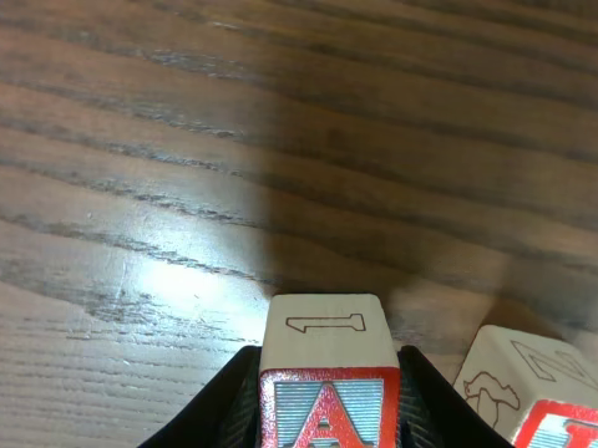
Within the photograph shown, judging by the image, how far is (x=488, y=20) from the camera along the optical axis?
89 millimetres

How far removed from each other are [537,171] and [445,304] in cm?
4.3

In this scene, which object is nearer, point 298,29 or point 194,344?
point 298,29

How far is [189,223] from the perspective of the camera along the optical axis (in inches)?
4.16

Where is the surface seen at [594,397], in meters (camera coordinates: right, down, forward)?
(0.069, 0.041, 0.089)

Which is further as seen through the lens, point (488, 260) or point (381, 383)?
point (488, 260)

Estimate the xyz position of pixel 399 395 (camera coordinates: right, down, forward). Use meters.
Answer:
(0.021, 0.035, 0.081)

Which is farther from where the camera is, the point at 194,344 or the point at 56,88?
the point at 194,344

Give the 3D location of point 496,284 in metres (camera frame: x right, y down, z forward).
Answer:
(0.055, 0.017, 0.109)

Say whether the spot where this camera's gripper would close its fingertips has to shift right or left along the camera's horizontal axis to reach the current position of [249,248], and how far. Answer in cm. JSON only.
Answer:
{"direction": "left", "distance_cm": 1.8}

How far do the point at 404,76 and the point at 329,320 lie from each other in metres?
0.060

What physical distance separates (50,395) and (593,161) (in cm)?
16.5

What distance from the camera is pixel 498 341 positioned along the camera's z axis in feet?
0.346

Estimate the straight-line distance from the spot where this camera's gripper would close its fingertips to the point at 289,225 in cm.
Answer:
3.6

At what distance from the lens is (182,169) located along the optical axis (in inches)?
3.99

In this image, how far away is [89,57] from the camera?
0.094m

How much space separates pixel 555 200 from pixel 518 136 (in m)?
0.021

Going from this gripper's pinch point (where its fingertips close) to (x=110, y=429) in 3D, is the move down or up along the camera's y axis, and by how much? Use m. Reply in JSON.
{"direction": "down", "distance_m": 0.030}

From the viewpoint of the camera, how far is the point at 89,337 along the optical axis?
0.384ft

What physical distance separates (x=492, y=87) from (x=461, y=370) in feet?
0.261

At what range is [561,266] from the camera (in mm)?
106

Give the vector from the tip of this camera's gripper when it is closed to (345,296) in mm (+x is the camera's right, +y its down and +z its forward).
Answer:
(7, -14, 12)

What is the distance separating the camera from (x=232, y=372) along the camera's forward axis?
3.10 inches

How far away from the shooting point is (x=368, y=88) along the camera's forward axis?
94 millimetres

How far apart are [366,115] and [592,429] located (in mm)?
89
